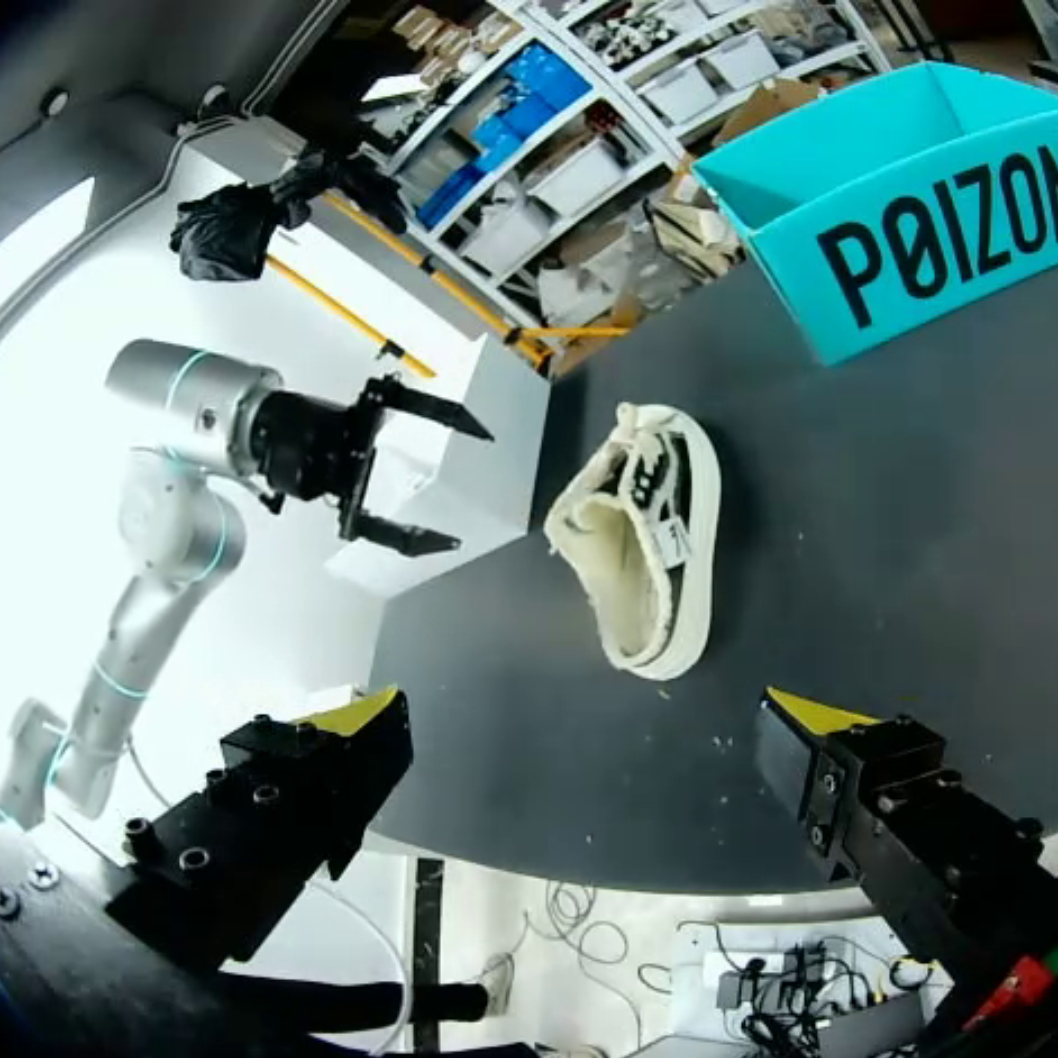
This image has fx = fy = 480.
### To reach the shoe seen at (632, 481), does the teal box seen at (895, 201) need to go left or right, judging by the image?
left

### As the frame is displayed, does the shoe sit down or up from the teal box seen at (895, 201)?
down

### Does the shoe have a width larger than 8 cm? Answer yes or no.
yes

